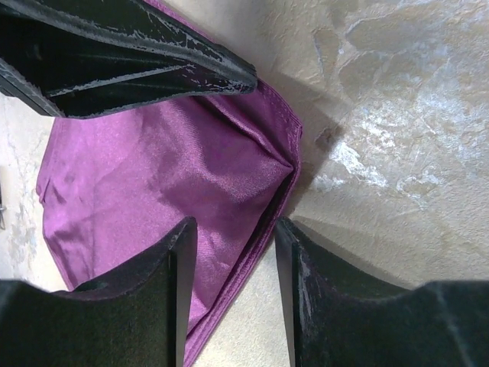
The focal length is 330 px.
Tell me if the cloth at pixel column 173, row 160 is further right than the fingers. no
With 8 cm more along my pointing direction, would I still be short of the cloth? no
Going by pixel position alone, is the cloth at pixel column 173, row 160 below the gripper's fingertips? no
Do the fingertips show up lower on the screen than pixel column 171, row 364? no
